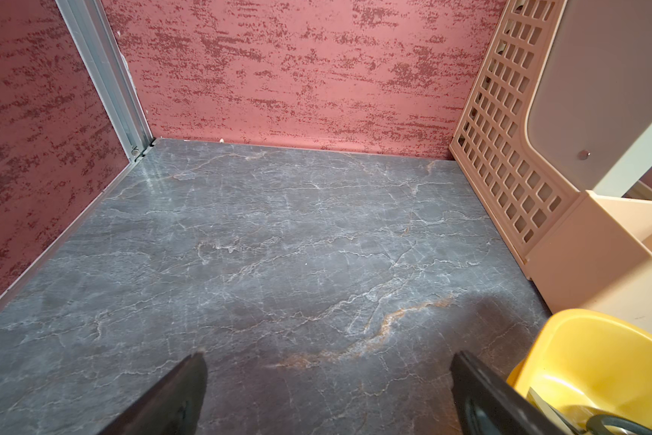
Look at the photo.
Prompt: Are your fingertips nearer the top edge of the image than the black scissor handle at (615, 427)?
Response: Yes.

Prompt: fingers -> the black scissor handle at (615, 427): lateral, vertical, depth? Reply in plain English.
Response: 18.6 centimeters right, 9.8 centimeters down and 2.7 centimeters forward, relative to the hand.

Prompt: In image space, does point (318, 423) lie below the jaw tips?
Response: Yes.

